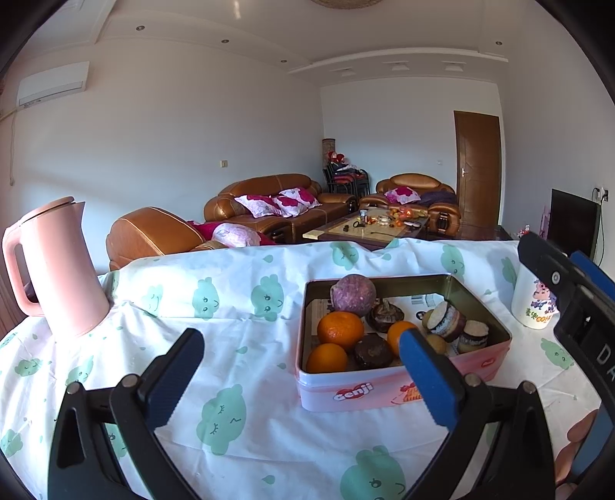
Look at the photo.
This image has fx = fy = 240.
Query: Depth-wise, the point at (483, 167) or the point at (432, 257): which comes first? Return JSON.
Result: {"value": "point at (432, 257)"}
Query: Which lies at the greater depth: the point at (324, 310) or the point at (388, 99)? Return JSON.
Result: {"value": "point at (388, 99)"}
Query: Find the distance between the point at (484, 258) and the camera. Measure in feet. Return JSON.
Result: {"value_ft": 1.0}
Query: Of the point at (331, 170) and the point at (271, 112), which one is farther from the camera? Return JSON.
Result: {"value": "point at (331, 170)"}
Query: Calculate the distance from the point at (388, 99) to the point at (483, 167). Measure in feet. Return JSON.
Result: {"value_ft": 7.1}
